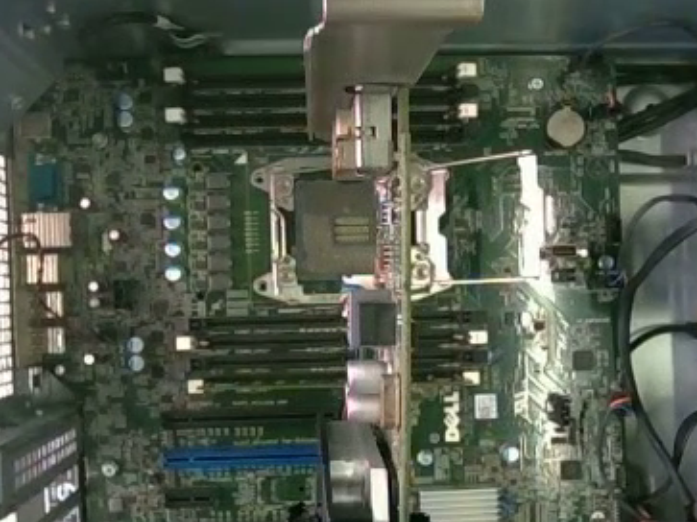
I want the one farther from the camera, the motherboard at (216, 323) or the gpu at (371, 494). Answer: the motherboard
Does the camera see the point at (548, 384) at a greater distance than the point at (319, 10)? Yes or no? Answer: yes
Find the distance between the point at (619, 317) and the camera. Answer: about 397mm
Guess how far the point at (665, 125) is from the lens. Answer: about 429mm
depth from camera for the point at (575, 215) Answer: about 404mm
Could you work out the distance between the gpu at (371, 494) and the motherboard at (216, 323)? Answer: about 267mm
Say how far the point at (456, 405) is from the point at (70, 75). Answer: about 264mm
